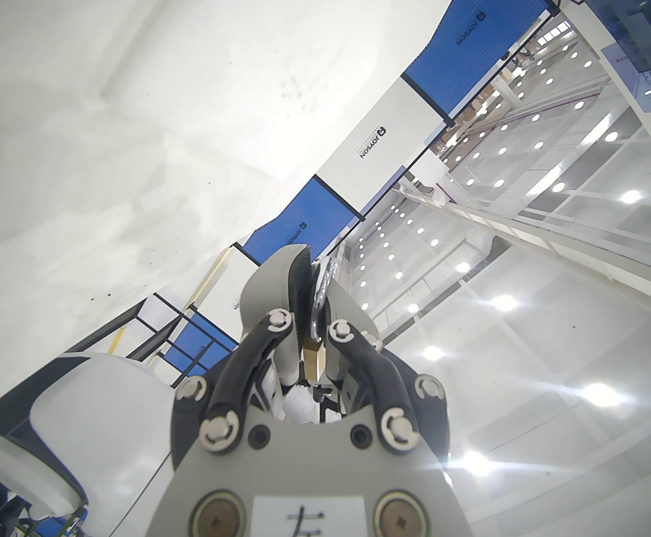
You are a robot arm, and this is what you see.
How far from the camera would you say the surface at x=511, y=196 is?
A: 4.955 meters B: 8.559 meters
B
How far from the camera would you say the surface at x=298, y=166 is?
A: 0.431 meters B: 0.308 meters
A
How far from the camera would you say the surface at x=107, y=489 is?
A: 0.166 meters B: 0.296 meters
B
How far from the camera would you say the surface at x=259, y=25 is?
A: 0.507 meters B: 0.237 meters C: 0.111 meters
C
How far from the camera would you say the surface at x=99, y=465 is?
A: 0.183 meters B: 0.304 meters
B
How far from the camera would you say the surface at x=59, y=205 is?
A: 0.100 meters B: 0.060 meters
A
